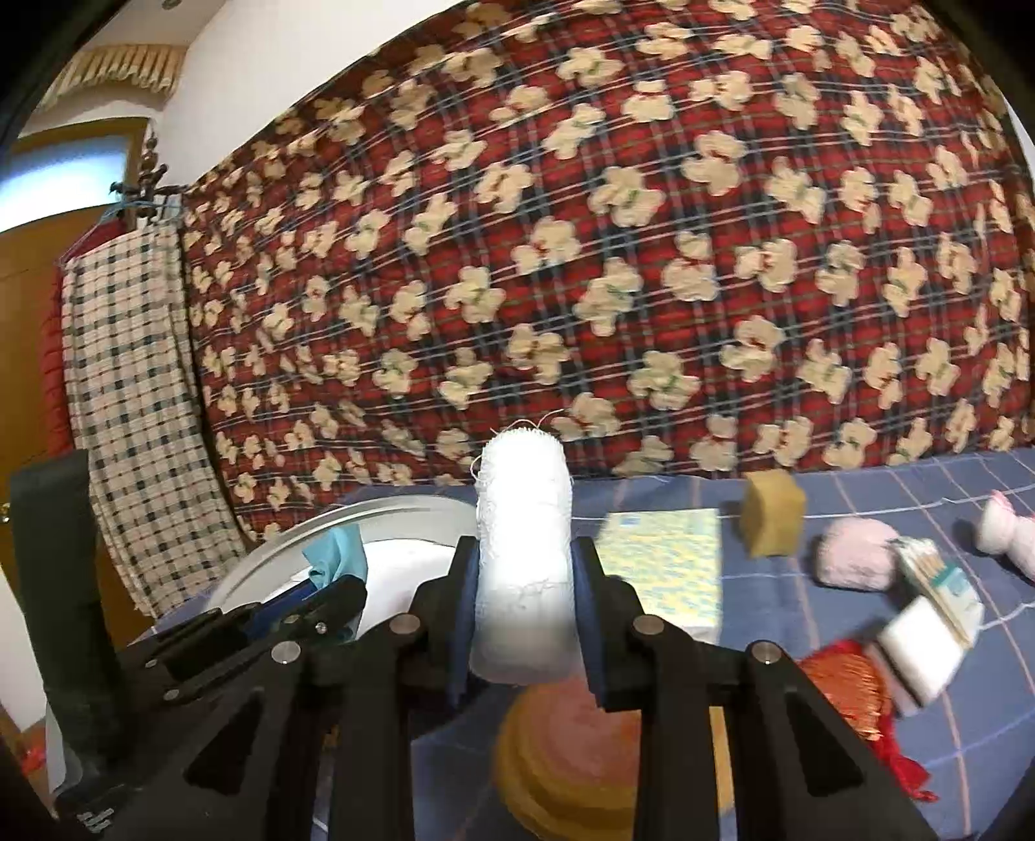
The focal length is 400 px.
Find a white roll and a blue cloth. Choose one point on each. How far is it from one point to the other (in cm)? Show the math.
White roll: pixel (526, 640), depth ≈ 9.6 cm
Blue cloth: pixel (336, 553), depth ≈ 17.6 cm
Gap across the image ≈ 9.3 cm
Depth gap = 17.6 - 9.6 = 8.0 cm
Distance = √(gap across the image² + depth gap²) = √(9.3² + 8.0²) = 12.3 cm
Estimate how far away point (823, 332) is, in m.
0.34
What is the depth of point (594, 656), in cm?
7.5
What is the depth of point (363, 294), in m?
0.51
